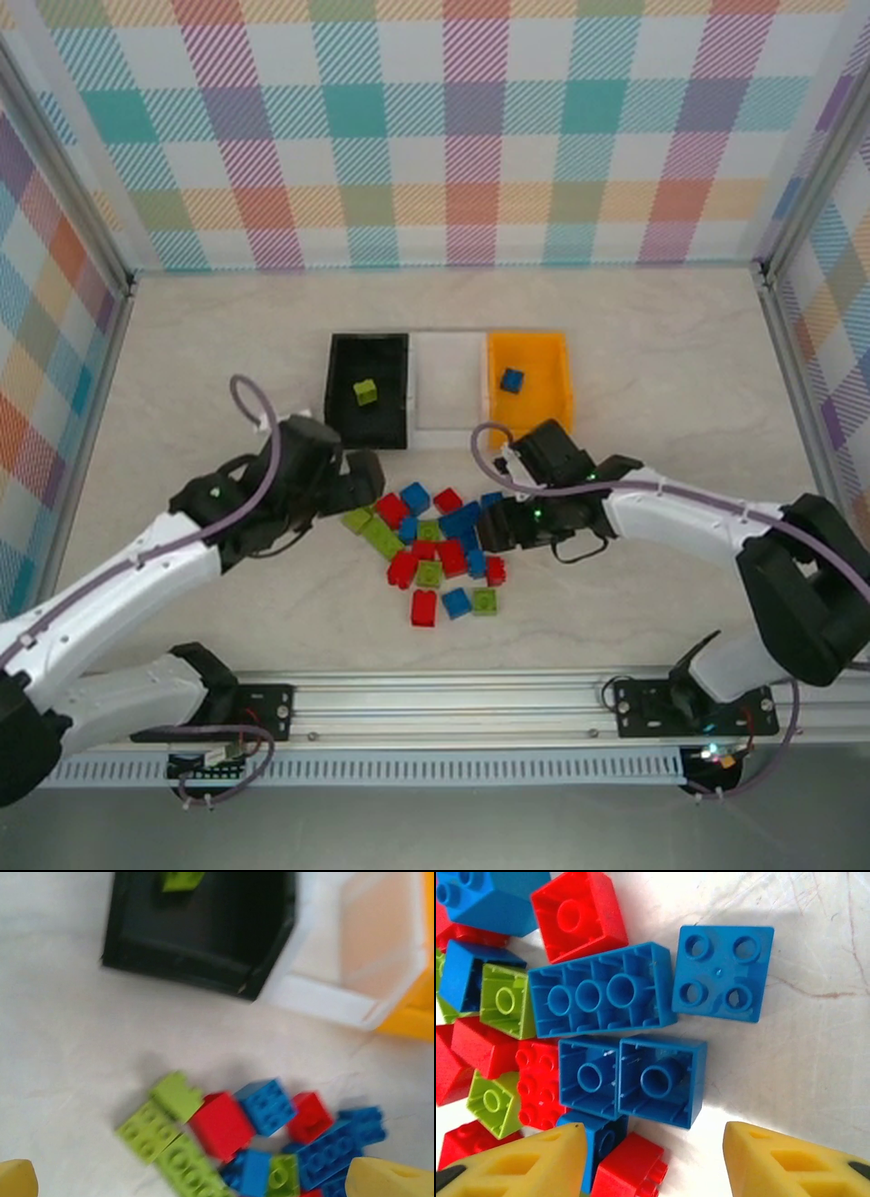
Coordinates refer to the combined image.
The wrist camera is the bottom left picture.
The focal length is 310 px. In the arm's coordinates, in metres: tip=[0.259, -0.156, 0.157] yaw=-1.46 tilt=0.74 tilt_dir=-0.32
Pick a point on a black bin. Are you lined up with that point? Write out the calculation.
Black bin: pixel (201, 930)
Spot straight below the gripper: (119, 1145)
Gap right in the image ≈ 0.061 m
Gap up in the image ≈ 0.179 m
Image right, in the arm's axes = (cos(yaw), sin(yaw)) = (cos(-1.46), sin(-1.46)) = (0.111, -0.994)
Image up, in the arm's axes = (-sin(yaw), cos(yaw)) = (0.994, 0.111)
Move = gap right × image right + gap up × image up = 0.061 × (0.111, -0.994) + 0.179 × (0.994, 0.111) = (0.185, -0.041) m
Target = tip + move = (0.259, -0.156) + (0.185, -0.041) = (0.444, -0.197) m
Distance to move = √(0.185² + (-0.041)²) = 0.189 m
Lined up (within 0.02 m)? 0.189 ≥ 0.02, so no
